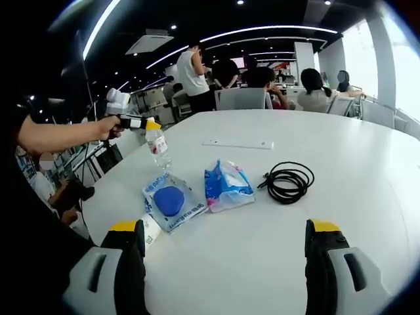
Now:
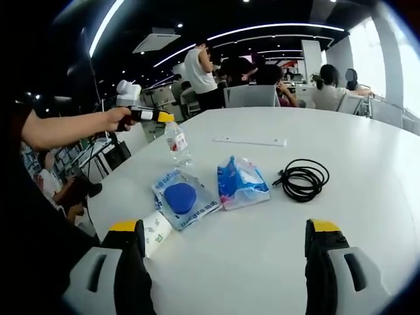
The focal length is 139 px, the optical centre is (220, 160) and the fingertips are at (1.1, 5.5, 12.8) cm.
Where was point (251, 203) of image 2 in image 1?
[235, 205]
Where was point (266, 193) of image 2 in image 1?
[251, 196]
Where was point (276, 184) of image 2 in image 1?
[261, 186]
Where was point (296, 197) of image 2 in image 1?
[280, 200]
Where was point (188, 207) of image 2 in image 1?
[176, 210]
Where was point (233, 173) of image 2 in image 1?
[219, 177]
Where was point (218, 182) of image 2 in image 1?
[205, 185]
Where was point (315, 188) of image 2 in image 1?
[301, 190]
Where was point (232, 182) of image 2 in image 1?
[218, 185]
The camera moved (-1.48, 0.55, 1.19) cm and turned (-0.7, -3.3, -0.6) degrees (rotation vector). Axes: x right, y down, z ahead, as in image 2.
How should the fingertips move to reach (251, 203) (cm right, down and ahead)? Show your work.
Match in image 1: (235, 205)
Lens distortion: small
Corrected for the turn = (235, 205) rotated by (0.7, 3.3, 0.6) degrees = (243, 204)
Disparity in x = 243 - 251 = -8 px, too small to triangulate
Estimated depth ~ 28.5 cm
Right of the camera ~ 6.6 cm
Down from the camera ~ 9.3 cm
From the fingertips = (right, down, depth) - fingertips = (6.6, 9.3, 28.5) - (1.1, 5.5, 12.8) = (5.5, 3.8, 15.7) cm
Between the fingers? no
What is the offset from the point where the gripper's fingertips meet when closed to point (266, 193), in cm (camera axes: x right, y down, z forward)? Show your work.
Match in image 1: (251, 196)
Lens distortion: small
Corrected for the turn = (251, 196) rotated by (0.7, 3.3, 0.6) degrees = (259, 195)
Disparity in x = 259 - 266 = -7 px, too small to triangulate
Estimated depth ~ 27.8 cm
Right of the camera ~ 9.8 cm
Down from the camera ~ 7.2 cm
From the fingertips = (right, down, depth) - fingertips = (9.8, 7.2, 27.8) - (1.1, 5.5, 12.8) = (8.7, 1.7, 15.0) cm
Between the fingers? no
